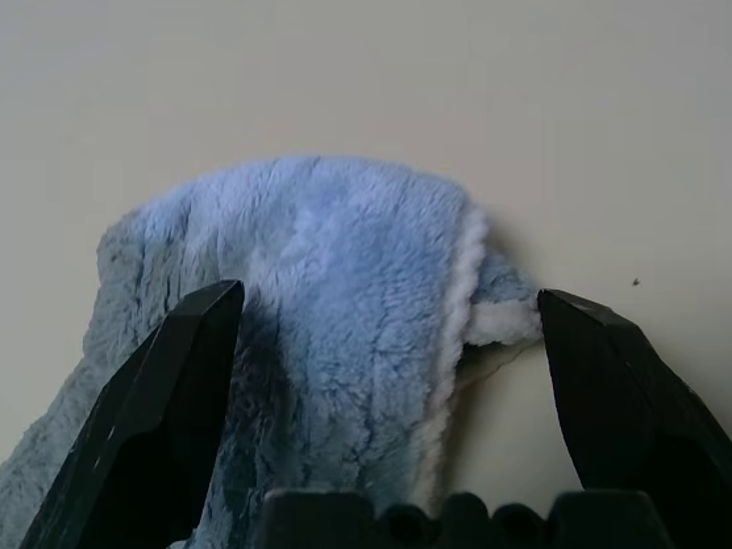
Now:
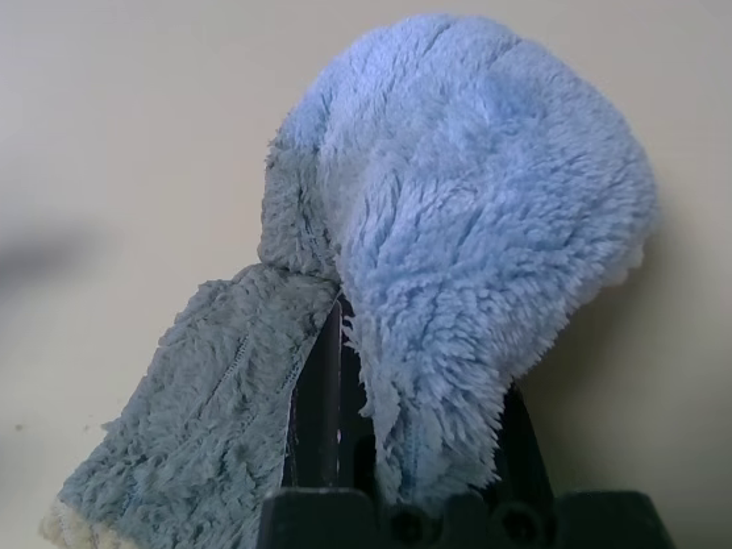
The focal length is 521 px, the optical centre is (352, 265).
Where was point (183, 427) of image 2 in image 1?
out of view
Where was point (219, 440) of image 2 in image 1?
out of view
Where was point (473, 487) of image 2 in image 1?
on the gripper
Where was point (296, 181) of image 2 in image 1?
moved
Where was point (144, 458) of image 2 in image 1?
out of view
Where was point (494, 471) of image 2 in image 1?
on the gripper
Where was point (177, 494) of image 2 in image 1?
out of view
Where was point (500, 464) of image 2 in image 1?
on the gripper
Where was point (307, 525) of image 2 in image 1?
on the gripper
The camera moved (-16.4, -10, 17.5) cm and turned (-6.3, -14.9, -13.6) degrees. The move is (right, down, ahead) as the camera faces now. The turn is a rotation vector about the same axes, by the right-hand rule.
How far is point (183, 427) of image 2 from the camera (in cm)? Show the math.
Same point in image 1: out of view, so can't triangulate
Depth ≈ 10.2 cm
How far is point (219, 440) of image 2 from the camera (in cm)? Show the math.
Same point in image 1: out of view, so can't triangulate
Depth ≈ 10.0 cm
